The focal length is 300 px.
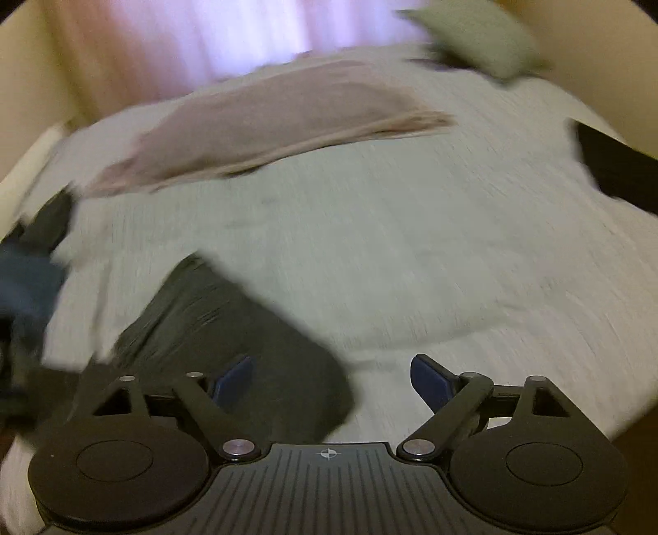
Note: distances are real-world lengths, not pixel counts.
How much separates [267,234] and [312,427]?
27.8cm

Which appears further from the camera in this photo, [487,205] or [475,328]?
[487,205]

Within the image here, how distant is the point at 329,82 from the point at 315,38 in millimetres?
1192

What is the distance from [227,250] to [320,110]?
1.209 ft

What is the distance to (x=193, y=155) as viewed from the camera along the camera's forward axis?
0.552 metres

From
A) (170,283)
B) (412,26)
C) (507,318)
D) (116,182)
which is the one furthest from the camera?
(412,26)

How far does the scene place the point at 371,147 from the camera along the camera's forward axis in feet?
1.781

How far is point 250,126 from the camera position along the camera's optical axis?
1.859 ft

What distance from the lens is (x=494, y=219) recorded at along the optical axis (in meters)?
0.392

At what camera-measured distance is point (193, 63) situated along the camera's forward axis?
1.261 metres

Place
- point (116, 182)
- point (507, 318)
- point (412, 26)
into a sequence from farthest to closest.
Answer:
point (412, 26)
point (116, 182)
point (507, 318)

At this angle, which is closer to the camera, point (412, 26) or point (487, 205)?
point (487, 205)

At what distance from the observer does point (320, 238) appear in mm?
425

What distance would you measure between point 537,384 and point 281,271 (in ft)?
1.143

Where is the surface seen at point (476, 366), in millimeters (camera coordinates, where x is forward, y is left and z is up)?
(281, -161, -87)

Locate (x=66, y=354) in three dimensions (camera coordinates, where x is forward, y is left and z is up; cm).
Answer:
(35.3, 40.5, -11.5)

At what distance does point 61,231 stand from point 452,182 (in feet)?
2.573

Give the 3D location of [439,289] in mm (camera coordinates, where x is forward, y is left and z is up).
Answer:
(336, -136, -8)

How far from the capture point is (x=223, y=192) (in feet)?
1.709

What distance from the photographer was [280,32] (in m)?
1.238

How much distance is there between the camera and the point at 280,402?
0.298m

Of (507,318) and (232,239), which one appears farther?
(232,239)

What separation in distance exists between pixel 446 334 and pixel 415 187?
0.260m
